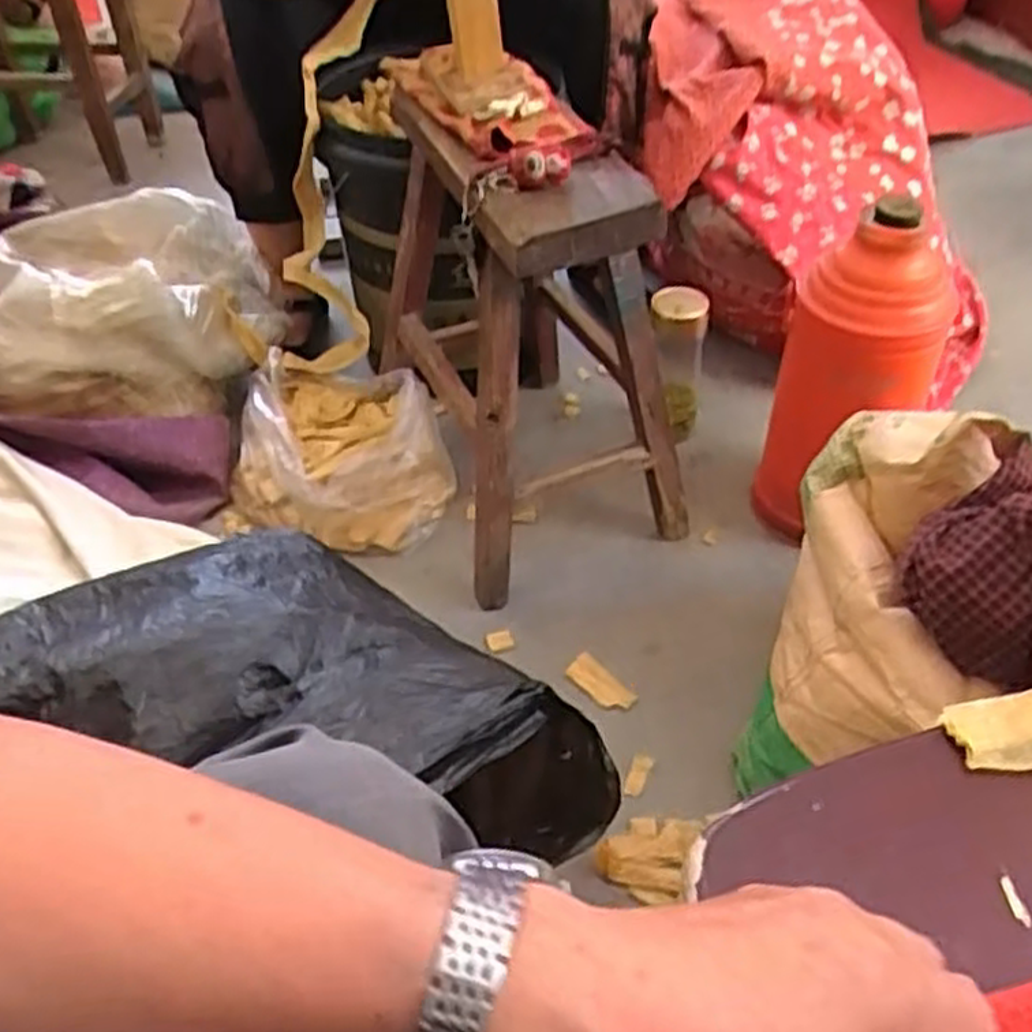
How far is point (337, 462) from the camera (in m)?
1.132
